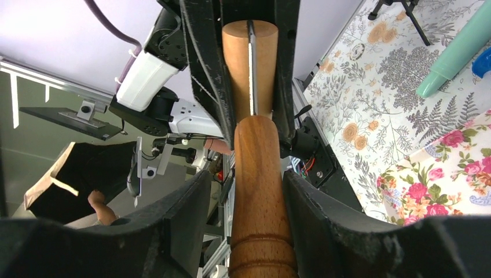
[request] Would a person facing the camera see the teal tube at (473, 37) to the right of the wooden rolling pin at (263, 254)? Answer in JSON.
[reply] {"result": "no"}
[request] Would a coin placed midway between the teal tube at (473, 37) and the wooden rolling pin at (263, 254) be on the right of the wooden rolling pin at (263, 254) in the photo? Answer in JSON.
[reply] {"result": "yes"}
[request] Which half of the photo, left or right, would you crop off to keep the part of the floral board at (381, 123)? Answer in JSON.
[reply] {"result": "left"}
